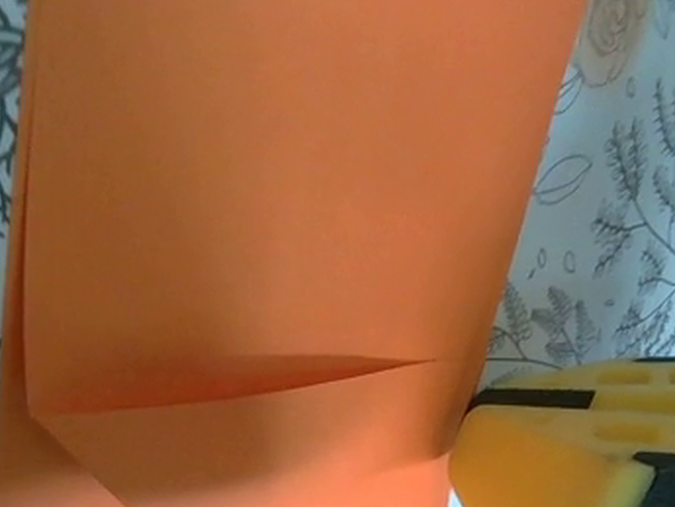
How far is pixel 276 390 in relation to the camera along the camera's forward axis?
104 millimetres

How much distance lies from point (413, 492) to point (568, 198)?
6.5 centimetres

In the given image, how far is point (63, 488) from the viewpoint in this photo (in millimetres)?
82

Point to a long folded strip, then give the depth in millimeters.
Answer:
(288,159), 96 millimeters

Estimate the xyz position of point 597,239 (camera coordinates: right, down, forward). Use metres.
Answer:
(0.056, -0.003, 0.171)

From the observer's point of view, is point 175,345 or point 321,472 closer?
point 175,345

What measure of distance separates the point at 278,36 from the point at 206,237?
0.080 ft

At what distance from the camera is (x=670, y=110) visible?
18.2 cm

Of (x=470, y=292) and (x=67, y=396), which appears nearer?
(x=67, y=396)

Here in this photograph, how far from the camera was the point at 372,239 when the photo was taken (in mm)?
111

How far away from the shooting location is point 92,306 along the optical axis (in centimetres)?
7.9

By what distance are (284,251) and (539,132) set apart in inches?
2.43

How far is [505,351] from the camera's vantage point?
15.3 cm

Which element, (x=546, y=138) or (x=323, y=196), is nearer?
(x=323, y=196)

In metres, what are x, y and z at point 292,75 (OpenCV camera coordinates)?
(-0.006, -0.021, 0.093)

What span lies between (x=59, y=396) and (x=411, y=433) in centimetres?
6.9

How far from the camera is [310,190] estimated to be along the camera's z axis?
100 millimetres

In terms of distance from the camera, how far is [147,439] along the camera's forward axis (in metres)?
0.089
